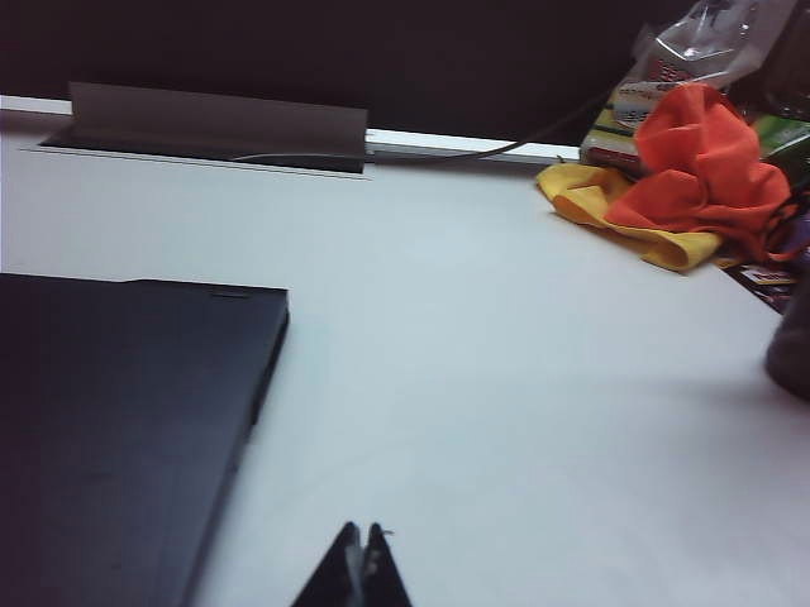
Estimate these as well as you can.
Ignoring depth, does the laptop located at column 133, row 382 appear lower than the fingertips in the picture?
no
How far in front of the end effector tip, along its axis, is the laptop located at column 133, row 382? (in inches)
6.6 inches
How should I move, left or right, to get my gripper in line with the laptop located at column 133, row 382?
left
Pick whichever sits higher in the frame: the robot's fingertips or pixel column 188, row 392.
pixel column 188, row 392
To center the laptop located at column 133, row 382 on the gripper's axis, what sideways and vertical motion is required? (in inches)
5.5 inches to the left, then 4.4 inches down
